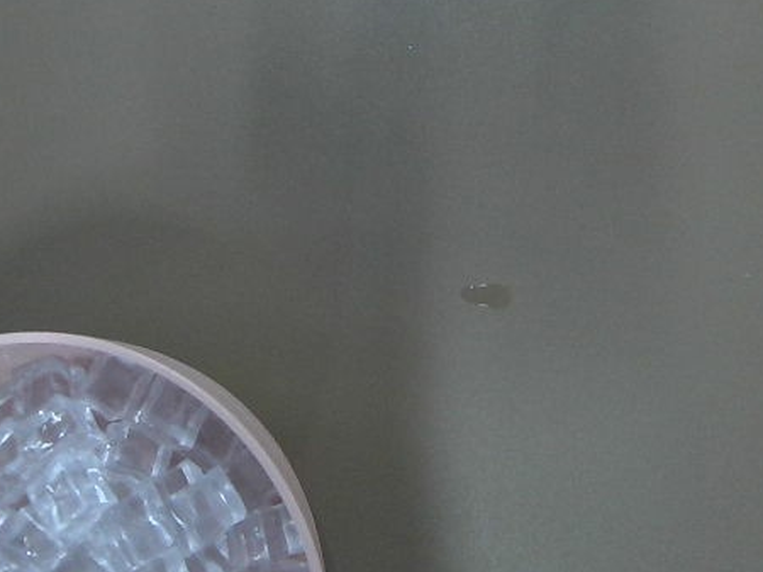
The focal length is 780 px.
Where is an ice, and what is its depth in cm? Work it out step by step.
Location: (117, 386)
Endpoints: (87, 379), (140, 400)
Span in pixels = √((140 - 87)² + (400 - 379)²) = 57 px
Real span ≈ 2.4 cm
Distance from the camera = focal length · real span / span in pixels = 780 · 2.4 / 57 = 32.8 cm
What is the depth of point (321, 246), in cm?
35.9
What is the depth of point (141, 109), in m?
0.370
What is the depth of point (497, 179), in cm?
35.0
